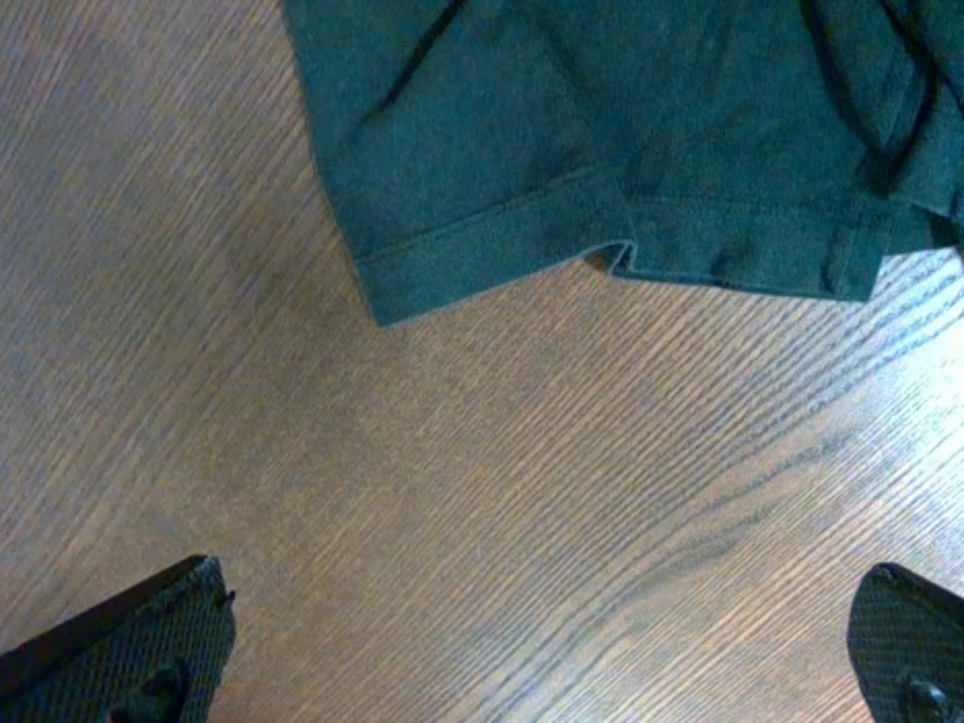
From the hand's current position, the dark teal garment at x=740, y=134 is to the right.
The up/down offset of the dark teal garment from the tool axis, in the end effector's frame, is two inches up.
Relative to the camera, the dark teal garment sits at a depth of eight inches.
